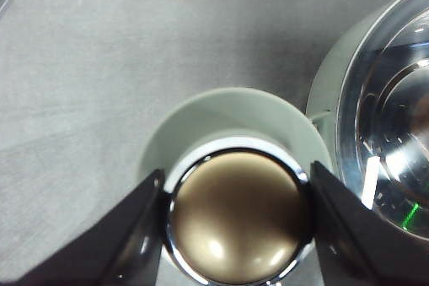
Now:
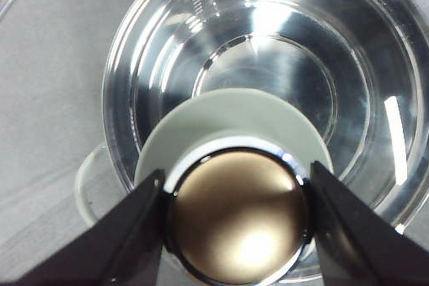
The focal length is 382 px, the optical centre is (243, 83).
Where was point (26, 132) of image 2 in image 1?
[201, 67]
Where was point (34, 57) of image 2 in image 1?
[232, 2]
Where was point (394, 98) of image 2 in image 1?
out of view
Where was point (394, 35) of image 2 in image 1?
out of view
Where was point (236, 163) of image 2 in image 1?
moved
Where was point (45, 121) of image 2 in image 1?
[221, 65]
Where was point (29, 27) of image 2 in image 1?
out of view
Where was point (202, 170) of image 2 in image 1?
moved
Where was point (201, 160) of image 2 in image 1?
moved
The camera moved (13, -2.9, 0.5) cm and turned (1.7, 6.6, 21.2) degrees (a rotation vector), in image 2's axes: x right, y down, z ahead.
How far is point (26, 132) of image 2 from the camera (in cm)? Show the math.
Match in image 1: (201, 67)
Lens distortion: small
Corrected for the turn = (201, 67) rotated by (-1.7, -6.6, -21.2) degrees = (156, 103)
Parallax in x = 156 - 26 = 130 px
Pixels from centre = 156 - 243 = -87 px
Depth = (focal length × move right - pixels from centre × move ahead) / parallax = (382 × 13 - (-87) × 0.5) / 130 = (4966 - (-43.5)) / 130 = 5009.5 / 130 = 38.5 cm
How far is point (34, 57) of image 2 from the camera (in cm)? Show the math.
Match in image 1: (232, 2)
Lens distortion: small
Corrected for the turn = (232, 2) rotated by (-1.7, -6.6, -21.2) degrees = (162, 30)
Parallax in x = 162 - 34 = 128 px
Pixels from centre = 162 - 243 = -81 px
Depth = (focal length × move right - pixels from centre × move ahead) / parallax = (382 × 13 - (-81) × 0.5) / 128 = (4966 - (-40.5)) / 128 = 5006.5 / 128 = 39.1 cm
